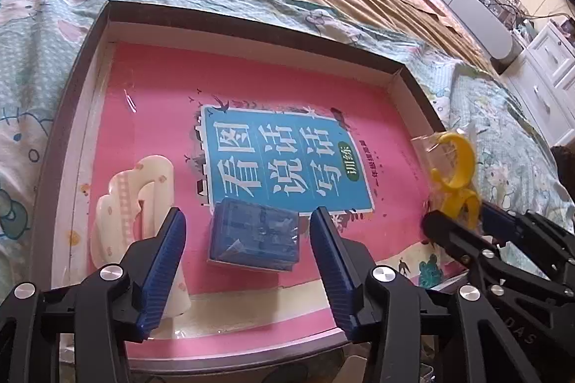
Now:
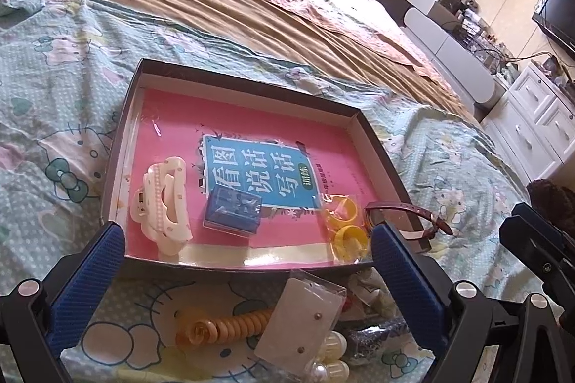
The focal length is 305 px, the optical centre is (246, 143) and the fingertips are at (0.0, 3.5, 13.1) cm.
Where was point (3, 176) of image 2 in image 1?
out of view
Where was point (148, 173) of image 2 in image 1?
[112, 189]
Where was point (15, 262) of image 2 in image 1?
out of view
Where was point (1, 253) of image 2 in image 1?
out of view
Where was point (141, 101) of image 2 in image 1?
[108, 62]
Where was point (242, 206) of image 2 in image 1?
[269, 233]
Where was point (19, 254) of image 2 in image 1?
out of view
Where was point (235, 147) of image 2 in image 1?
[250, 123]
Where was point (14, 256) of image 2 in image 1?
out of view
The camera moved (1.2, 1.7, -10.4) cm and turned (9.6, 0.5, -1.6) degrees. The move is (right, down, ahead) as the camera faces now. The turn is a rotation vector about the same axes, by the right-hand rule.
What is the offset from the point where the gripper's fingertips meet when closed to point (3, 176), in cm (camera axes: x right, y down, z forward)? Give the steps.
Match in image 1: out of view, so can't triangulate
Depth ≈ 19.4 cm
Right of the camera ≈ -20.3 cm
Down from the camera ≈ 2.8 cm
From the fingertips = (right, down, depth) - fingertips = (-20.3, 2.8, 19.4) - (0.0, 3.5, 13.1) = (-20.3, -0.7, 6.3) cm
If I closed now, would that point be between the fingertips? no
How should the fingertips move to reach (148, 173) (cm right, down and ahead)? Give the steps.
Match in image 1: (112, 189)
Lens distortion: small
Corrected for the turn = (112, 189) rotated by (-9.6, -0.5, 1.6) degrees = (101, 239)
Parallax in y = 239 - 173 = 66 px
Pixels from centre = 239 - 143 = 96 px
Depth = (focal length * move down - pixels from centre * move ahead) / parallax = (305 * 1.7 - 96 * (-10.4)) / 66 = (518.5 - (-998.4)) / 66 = 1516.9 / 66 = 23.0 cm
Right of the camera ≈ -7.6 cm
Down from the camera ≈ 2.4 cm
From the fingertips = (right, down, depth) - fingertips = (-7.6, 2.4, 23.0) - (0.0, 3.5, 13.1) = (-7.6, -1.1, 9.9) cm
If I closed now, would that point be between the fingertips? no
